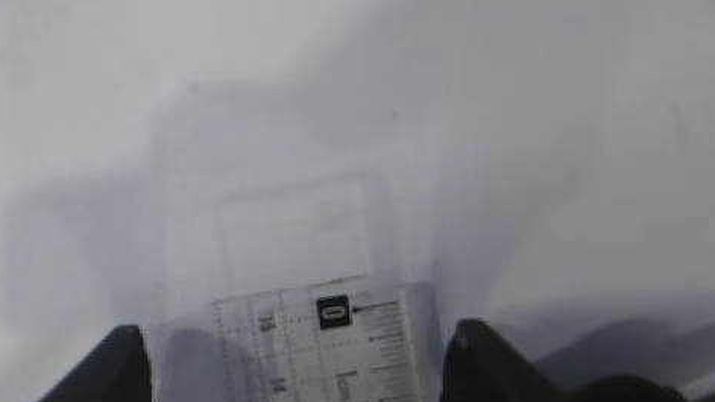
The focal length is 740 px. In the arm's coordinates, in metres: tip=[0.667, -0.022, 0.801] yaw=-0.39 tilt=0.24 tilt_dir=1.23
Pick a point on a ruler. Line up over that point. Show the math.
Ruler: pixel (327, 384)
Spot straight below the gripper: (291, 325)
Error right in the picture ≈ 0.006 m
Error up in the picture ≈ -0.010 m
Picture right, in the arm's axes = (cos(yaw), sin(yaw)) = (cos(-0.39), sin(-0.39)) = (0.925, -0.380)
Picture up, in the arm's axes = (-sin(yaw), cos(yaw)) = (0.380, 0.925)
Move = error right × picture right + error up × picture up = 0.006 × (0.925, -0.380) + (-0.010) × (0.380, 0.925) = (0.002, -0.012) m
Target = tip + move = (0.667, -0.022) + (0.002, -0.012) = (0.669, -0.034) m
Length of the move = √(0.002² + (-0.012)²) = 0.012 m
Lined up before moving (within 0.02 m)? 0.012 < 0.02, so yes
